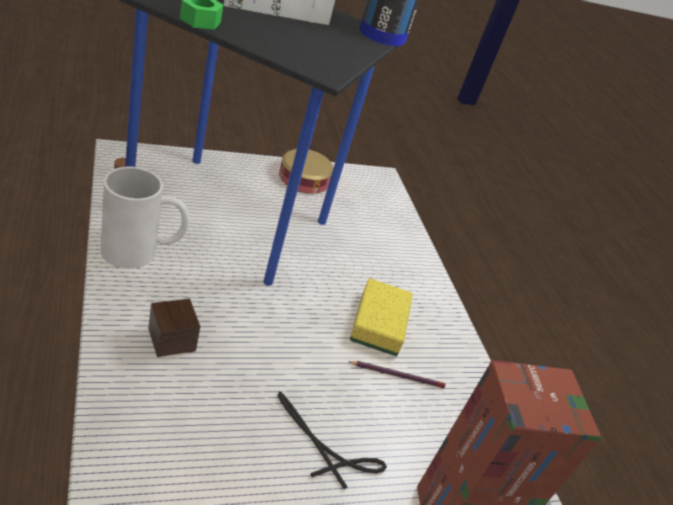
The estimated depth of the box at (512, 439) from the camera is fifty-four centimetres.
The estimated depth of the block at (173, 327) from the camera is seventy-three centimetres.
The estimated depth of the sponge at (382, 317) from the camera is eighty-four centimetres.
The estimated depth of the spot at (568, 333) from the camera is two hundred eighteen centimetres.
